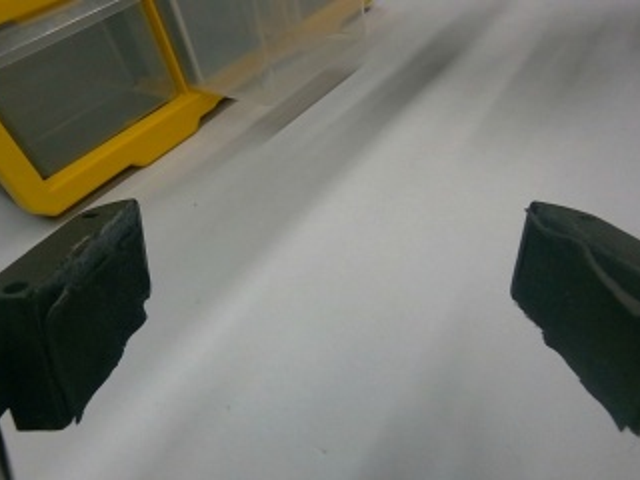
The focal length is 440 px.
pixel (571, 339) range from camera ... 8.3 cm
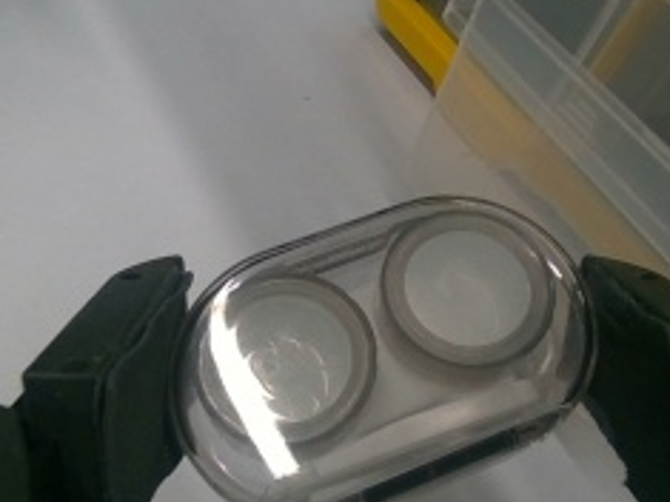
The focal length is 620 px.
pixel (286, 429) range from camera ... 6.9 cm
